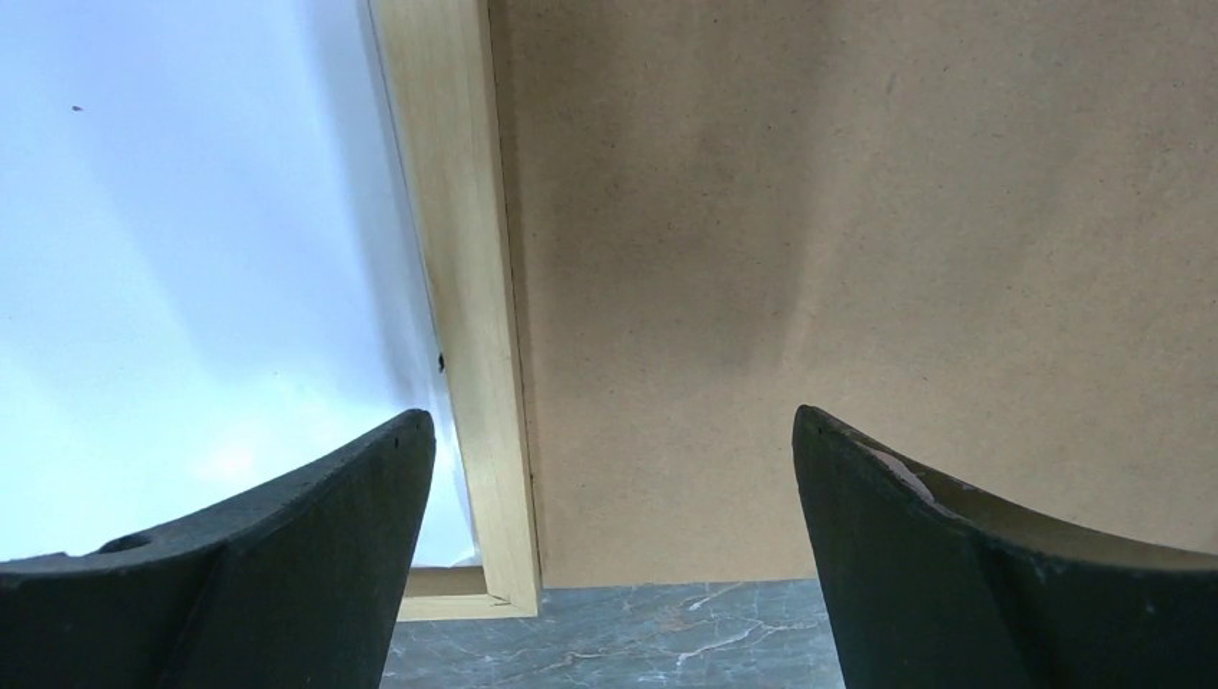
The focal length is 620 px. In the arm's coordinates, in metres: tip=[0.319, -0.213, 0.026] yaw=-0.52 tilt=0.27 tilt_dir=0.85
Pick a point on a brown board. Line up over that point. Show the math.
Brown board: pixel (865, 200)
Where the gripper would land: (607, 381)
Error right in the picture ≈ 0.056 m
Error up in the picture ≈ 0.049 m
Picture right, in the arm's axes = (cos(yaw), sin(yaw)) = (cos(-0.52), sin(-0.52)) = (0.868, -0.497)
Picture up, in the arm's axes = (-sin(yaw), cos(yaw)) = (0.497, 0.868)
Move = error right × picture right + error up × picture up = 0.056 × (0.868, -0.497) + 0.049 × (0.497, 0.868) = (0.073, 0.015) m
Target = tip + move = (0.319, -0.213) + (0.073, 0.015) = (0.392, -0.198) m
Distance to move = √(0.073² + 0.015²) = 0.075 m
Lined up before the move (within 0.02 m)? 0.075 ≥ 0.02, so no
